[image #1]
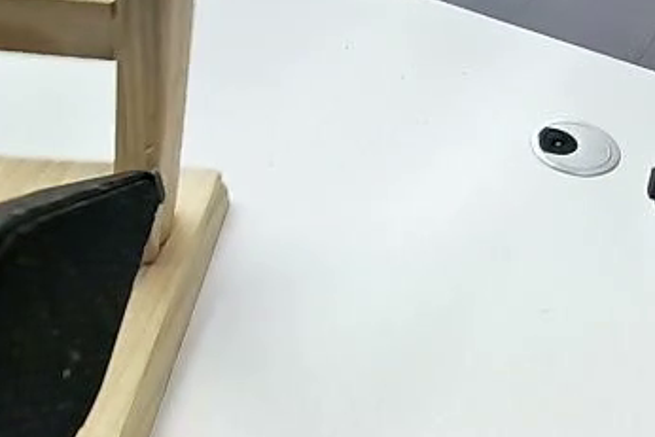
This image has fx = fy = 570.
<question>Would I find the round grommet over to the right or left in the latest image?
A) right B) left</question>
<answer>A</answer>
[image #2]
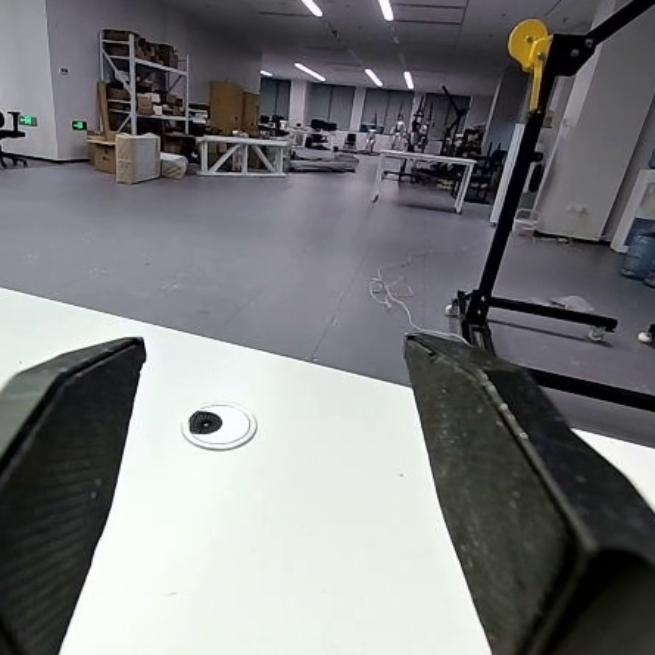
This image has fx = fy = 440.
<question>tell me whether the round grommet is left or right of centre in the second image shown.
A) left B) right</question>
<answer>A</answer>
